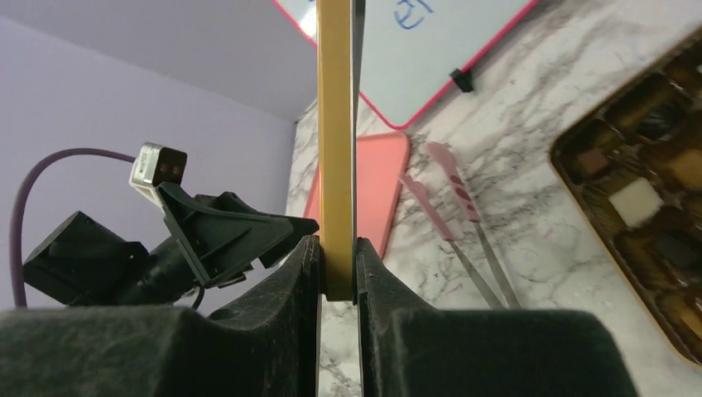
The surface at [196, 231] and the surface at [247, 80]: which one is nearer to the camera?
the surface at [196, 231]
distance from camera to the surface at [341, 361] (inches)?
approximately 21.8 inches
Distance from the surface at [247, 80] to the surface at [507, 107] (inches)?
approximately 28.2 inches
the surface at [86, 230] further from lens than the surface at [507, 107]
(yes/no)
no
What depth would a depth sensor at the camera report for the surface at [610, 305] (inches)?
approximately 10.9 inches
